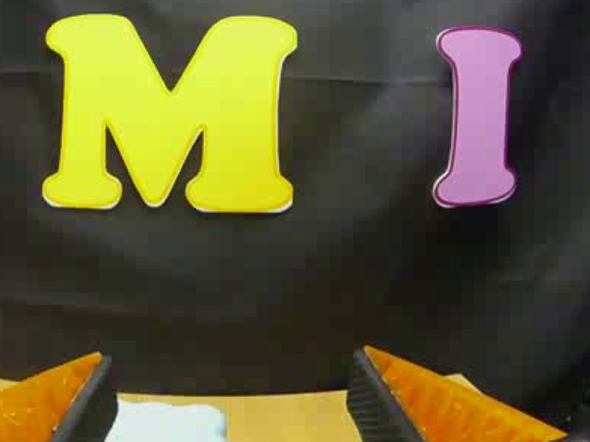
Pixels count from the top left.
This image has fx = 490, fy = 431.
| the point at (23, 245) range from camera | 23 in |
| the point at (98, 116) depth value | 22 in |
| est. distance the point at (98, 116) to the point at (575, 278) | 31 in |
